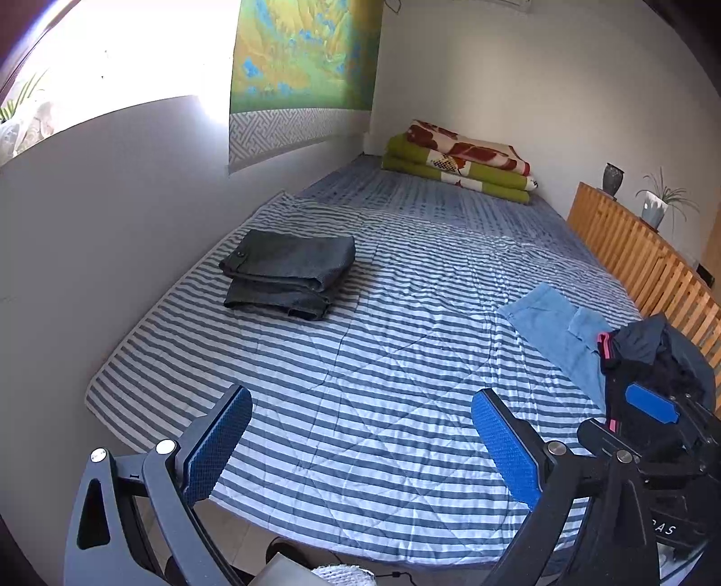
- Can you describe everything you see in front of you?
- A bed with a blue-grey and white striped cover fills most of the view, with a folded dark garment, a light blue garment and a dark pile of clothing on it. Folded green and red-brown patterned bedding is stacked at the far end, and a wooden slatted rail with a dark vase and a potted plant runs along the right. A colourful hanging covers part of the left wall, and your blue-padded gripper fingers are in the foreground.
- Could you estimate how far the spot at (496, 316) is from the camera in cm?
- 56.6 centimeters
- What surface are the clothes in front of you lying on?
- They are lying on a bed with a striped cover.
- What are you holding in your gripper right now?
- Your gripper is open and isn't holding anything.
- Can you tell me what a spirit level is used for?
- It is used to check whether a surface is perfectly horizontal or vertical.
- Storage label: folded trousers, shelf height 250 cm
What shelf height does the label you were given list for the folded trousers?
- 250 cm
